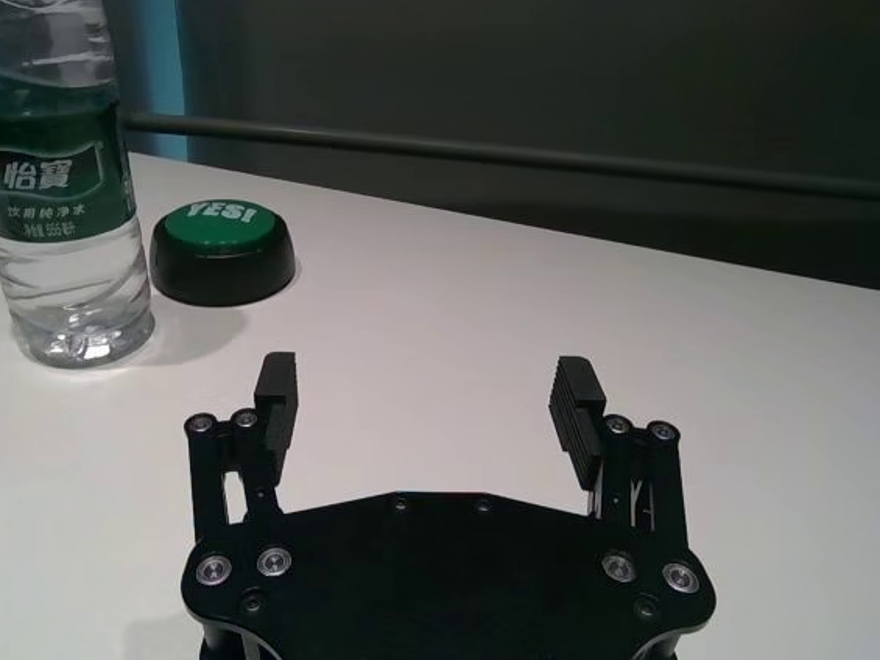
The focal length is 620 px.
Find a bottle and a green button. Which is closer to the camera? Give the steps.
Bottle: at (13, 5), depth ≈ 21.0 cm
Green button: at (220, 226), depth ≈ 34.4 cm
Comparison: 21.0 < 34.4
Answer: bottle
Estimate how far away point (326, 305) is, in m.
0.346
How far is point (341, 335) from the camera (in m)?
0.324
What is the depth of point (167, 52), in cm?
87.3
